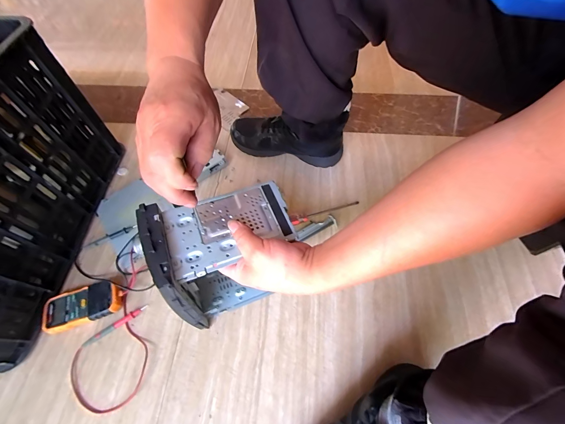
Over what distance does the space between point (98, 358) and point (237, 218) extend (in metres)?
0.35

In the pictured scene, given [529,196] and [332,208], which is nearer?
[529,196]

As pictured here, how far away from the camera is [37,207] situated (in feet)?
1.45

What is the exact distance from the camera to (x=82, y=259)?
51.8 centimetres

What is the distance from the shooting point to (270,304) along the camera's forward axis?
46.8cm

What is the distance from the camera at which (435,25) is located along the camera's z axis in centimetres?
28.0

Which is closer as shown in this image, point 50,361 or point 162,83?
point 162,83

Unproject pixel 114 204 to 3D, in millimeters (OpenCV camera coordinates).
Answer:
(-364, -17, 579)

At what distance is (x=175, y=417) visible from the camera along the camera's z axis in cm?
39.7

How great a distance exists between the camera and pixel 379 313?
0.46 m

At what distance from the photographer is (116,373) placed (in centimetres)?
42.3

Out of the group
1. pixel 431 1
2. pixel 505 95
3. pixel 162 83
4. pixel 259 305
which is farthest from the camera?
pixel 259 305

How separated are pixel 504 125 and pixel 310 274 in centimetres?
21.1

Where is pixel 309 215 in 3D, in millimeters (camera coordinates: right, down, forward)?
(55, 8, 540)

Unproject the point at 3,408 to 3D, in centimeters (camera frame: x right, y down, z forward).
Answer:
(-42.2, 29.8, 40.5)

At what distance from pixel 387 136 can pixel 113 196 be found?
2.123 ft

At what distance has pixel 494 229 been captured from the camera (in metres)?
0.21

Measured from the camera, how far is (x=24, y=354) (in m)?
0.43

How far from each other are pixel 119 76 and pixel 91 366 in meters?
0.77

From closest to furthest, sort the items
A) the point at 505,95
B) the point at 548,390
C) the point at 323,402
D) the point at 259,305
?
the point at 548,390
the point at 505,95
the point at 323,402
the point at 259,305

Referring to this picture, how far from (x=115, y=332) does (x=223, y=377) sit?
0.20m

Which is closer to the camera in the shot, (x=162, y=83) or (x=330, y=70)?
(x=162, y=83)

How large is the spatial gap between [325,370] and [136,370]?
0.974 feet
